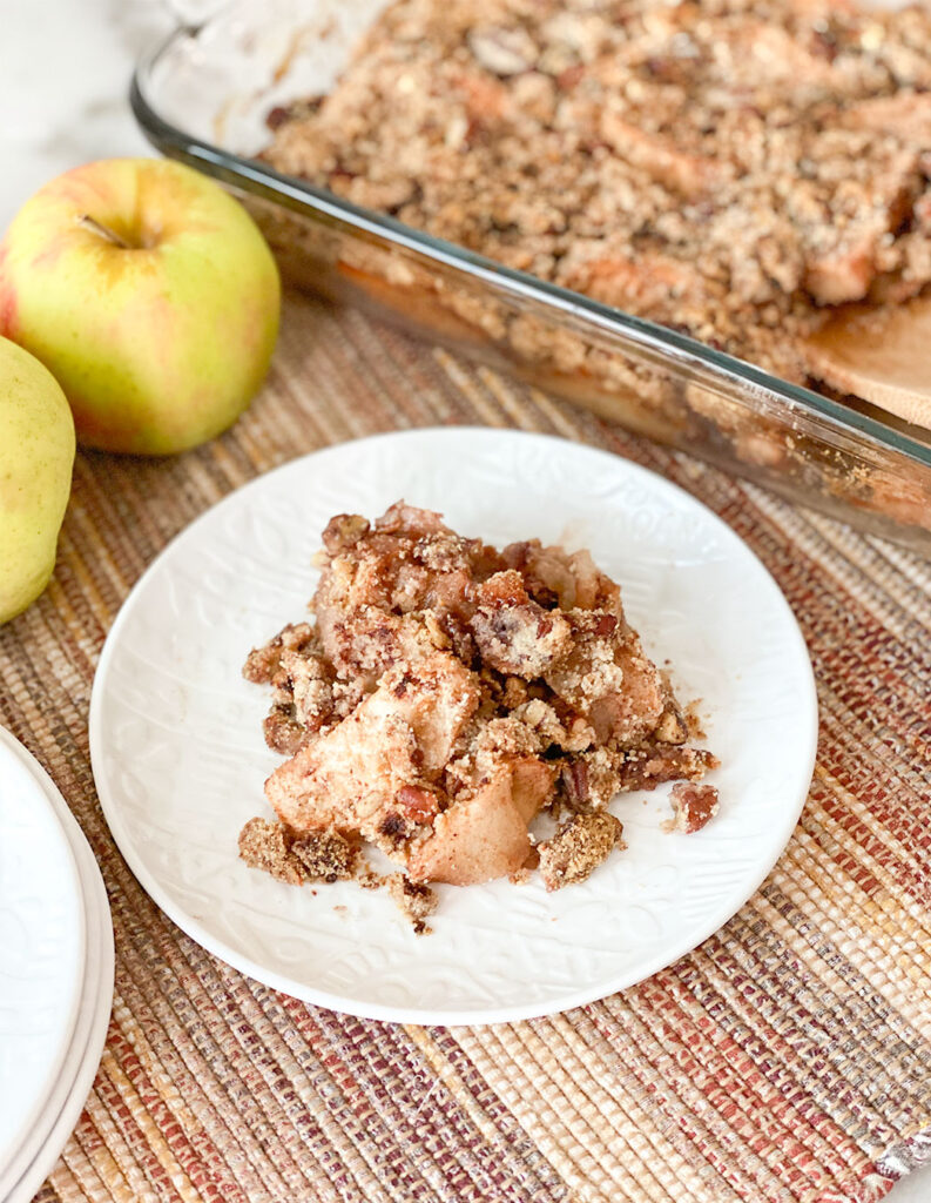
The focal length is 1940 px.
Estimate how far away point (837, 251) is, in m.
0.529
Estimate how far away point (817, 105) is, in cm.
57.8
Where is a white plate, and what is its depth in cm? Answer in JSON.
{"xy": [493, 928], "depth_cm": 43.5}
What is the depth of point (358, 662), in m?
0.455
